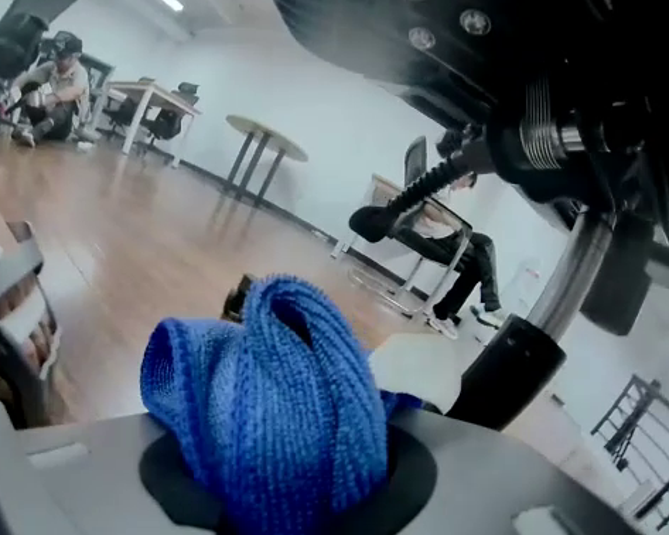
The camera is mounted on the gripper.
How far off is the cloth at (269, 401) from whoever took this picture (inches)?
About 2in.

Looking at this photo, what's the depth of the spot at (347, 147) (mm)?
About 2460mm.

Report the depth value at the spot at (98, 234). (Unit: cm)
About 31cm.

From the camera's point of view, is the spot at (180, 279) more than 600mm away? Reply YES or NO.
NO.

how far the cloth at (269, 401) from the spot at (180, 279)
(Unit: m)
About 0.44m.

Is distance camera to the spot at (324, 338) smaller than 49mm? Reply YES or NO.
NO.

